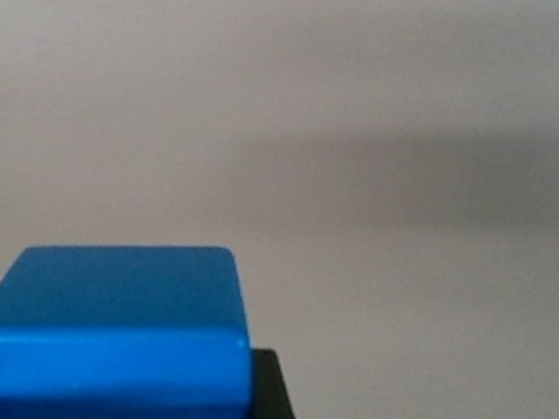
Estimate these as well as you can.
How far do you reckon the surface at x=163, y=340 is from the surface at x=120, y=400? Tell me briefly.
1.3cm
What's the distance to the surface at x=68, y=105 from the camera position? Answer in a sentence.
It's 41.4cm away.
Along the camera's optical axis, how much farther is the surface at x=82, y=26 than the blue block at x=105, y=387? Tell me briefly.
Looks like 26.6cm.
